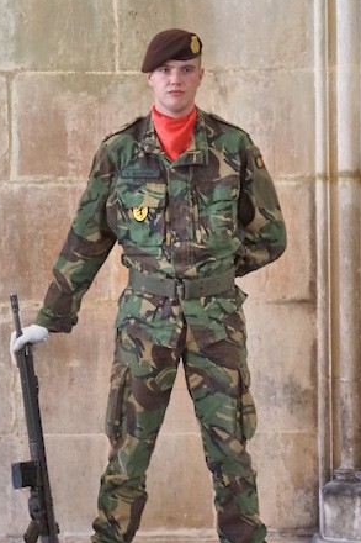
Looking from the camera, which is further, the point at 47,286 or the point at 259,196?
the point at 47,286

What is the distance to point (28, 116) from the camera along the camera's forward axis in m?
9.98

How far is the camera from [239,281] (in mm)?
10047

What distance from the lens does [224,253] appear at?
8.22m

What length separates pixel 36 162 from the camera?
1000cm

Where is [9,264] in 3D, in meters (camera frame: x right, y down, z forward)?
(-0.67, -0.03, 10.00)

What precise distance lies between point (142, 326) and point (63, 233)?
6.19ft

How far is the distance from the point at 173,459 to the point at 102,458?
10.9 inches

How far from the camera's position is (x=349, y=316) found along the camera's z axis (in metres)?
9.94

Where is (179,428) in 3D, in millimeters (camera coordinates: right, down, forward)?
(-5, 617, 10060)

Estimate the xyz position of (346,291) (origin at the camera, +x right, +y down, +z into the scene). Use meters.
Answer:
(0.65, 0.08, 9.94)

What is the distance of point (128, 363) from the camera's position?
8.22 m

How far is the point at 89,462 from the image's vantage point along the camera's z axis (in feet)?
33.0

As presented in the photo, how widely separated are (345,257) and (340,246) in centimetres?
5

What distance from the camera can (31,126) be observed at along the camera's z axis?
999 cm

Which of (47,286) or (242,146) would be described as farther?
(47,286)

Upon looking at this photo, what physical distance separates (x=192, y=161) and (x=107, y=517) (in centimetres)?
118

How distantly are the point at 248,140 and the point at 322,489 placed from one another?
2084 millimetres

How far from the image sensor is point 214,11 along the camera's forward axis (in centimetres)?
997

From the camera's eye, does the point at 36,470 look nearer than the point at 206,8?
Yes

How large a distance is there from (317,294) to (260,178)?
1.73m
